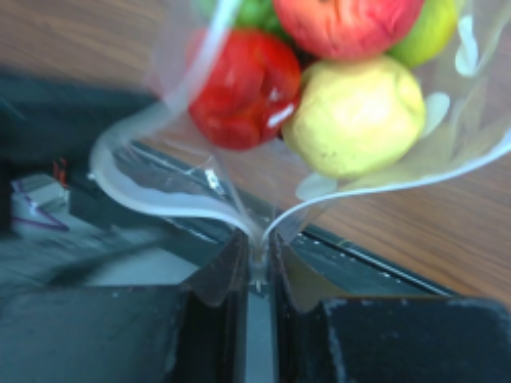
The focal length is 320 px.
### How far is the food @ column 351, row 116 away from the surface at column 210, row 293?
about 12 cm

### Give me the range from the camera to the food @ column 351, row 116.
about 16 cm

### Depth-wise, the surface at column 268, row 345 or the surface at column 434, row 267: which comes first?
the surface at column 434, row 267

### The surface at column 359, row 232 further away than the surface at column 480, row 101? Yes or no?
yes

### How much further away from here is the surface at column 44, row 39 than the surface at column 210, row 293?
about 29 cm

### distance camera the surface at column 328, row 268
about 39 cm

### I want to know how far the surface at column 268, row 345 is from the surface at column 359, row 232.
about 22 cm

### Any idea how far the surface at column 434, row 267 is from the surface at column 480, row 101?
about 18 cm

